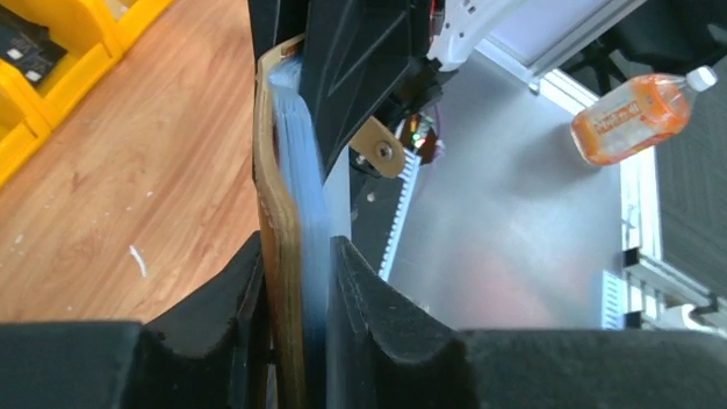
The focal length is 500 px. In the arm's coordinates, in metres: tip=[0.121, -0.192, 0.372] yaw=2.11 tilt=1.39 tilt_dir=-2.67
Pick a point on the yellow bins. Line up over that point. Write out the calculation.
Yellow bins: at (2, 180)
Where the gripper would land: (158, 379)
Offset right in the image ~ -0.162 m
Offset up in the image ~ 0.150 m
Image right, in the arm's axes = (cos(yaw), sin(yaw)) = (cos(2.11), sin(2.11)) = (-0.513, 0.858)
Image up, in the arm's axes = (-sin(yaw), cos(yaw)) = (-0.858, -0.513)
Move = offset right * image right + offset up * image up = -0.162 * (-0.513, 0.858) + 0.150 * (-0.858, -0.513) = (-0.046, -0.216) m
Goal = tip + move = (0.121, -0.192) + (-0.046, -0.216) = (0.075, -0.408) m
Distance to move = sqrt((-0.046)**2 + (-0.216)**2) = 0.221 m
Lined up before the move (within 0.02 m)? 0.221 >= 0.02, so no
